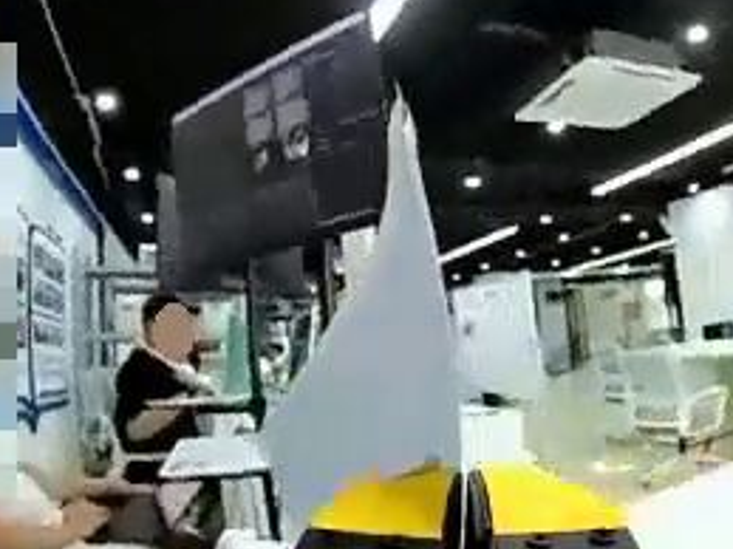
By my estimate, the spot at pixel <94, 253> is 5.40 m from the camera.
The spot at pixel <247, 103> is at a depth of 1.12 m.
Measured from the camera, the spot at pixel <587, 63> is 3.02 m away.
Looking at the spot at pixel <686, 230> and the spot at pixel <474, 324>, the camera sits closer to the spot at pixel <474, 324>.
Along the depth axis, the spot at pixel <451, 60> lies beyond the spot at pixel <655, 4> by 0.76 m.
